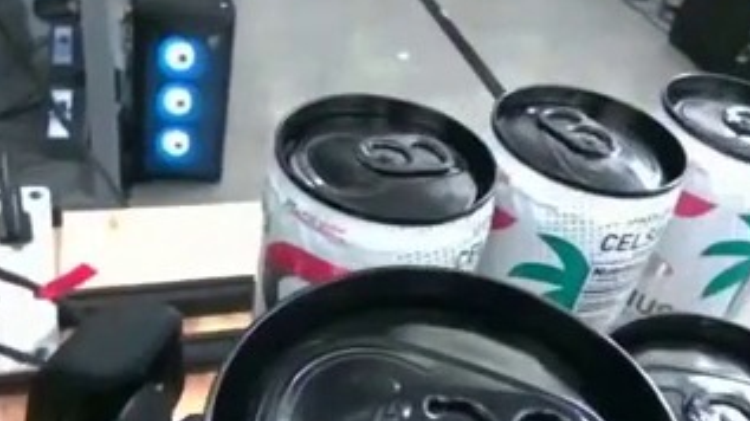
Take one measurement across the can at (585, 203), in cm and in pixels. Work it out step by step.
True size ≈ 4.6 cm
Endpoints: (499, 161), (656, 238)
Size in the image = √((656 - 499)² + (238 - 161)²) = 175 px
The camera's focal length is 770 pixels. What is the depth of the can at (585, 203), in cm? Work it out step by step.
Distance = focal length × true size / size in the image = 770 × 4.6 / 175 = 20.2 cm
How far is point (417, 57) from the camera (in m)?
2.892
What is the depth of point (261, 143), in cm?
229.8
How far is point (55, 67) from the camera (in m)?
1.907
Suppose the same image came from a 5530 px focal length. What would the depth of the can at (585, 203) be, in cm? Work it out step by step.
Distance = focal length × true size / size in the image = 5530 × 4.6 / 175 = 145.4 cm
